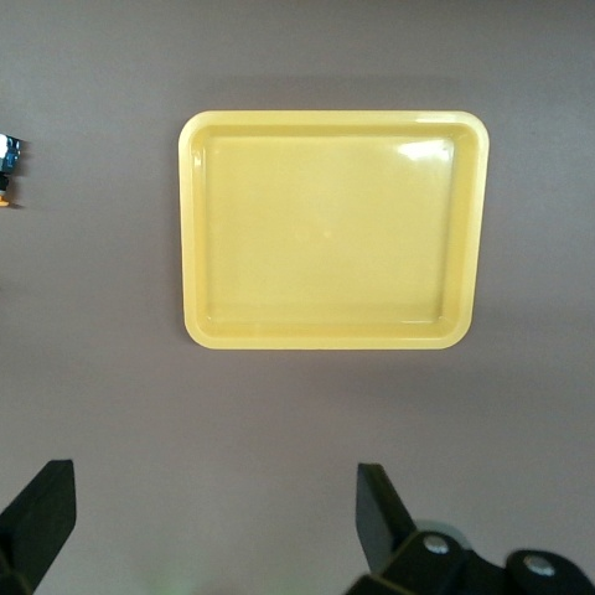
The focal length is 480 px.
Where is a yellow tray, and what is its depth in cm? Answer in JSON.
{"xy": [337, 123], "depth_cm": 51.3}
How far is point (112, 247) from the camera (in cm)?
56.6
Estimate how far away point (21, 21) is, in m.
0.513
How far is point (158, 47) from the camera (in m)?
0.517
